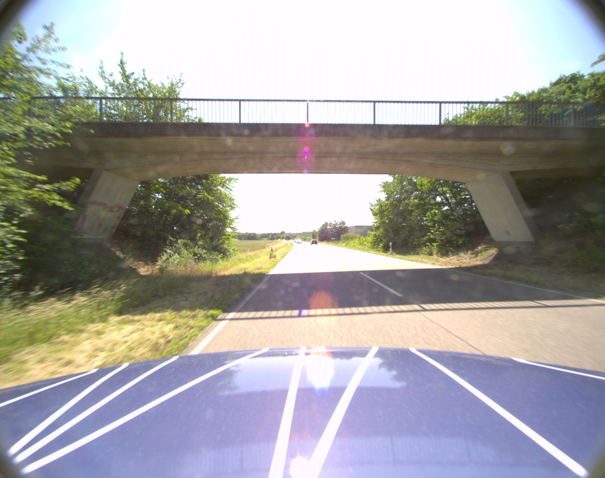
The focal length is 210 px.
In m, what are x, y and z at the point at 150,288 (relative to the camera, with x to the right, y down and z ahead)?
(-4.00, 1.22, 5.53)

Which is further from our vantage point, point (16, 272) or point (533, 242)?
point (533, 242)

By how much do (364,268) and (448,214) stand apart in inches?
322

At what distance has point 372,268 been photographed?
37.7 feet

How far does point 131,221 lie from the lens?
14279mm

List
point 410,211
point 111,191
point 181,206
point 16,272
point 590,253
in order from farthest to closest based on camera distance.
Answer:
1. point 410,211
2. point 181,206
3. point 111,191
4. point 590,253
5. point 16,272

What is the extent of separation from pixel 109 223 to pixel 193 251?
410 cm

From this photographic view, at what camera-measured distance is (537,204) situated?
12223 mm

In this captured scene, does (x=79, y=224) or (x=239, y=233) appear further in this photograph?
(x=239, y=233)

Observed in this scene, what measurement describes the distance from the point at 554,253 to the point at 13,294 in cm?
1778

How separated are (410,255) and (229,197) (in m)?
16.0

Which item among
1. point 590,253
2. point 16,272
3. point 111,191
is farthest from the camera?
point 111,191

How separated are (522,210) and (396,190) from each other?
11462 mm

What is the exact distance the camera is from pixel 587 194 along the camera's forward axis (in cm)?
1075

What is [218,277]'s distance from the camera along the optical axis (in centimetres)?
971

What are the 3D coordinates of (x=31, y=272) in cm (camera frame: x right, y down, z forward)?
(-712, 83, 555)

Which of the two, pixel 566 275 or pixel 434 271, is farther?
pixel 434 271

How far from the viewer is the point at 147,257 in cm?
1167

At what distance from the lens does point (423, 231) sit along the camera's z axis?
18202 millimetres

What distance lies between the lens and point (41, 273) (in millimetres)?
5657

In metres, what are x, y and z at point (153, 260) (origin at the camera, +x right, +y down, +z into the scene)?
(-8.35, 1.08, 11.83)

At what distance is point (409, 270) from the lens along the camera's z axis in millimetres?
10412

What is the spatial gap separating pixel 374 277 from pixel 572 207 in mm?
10779
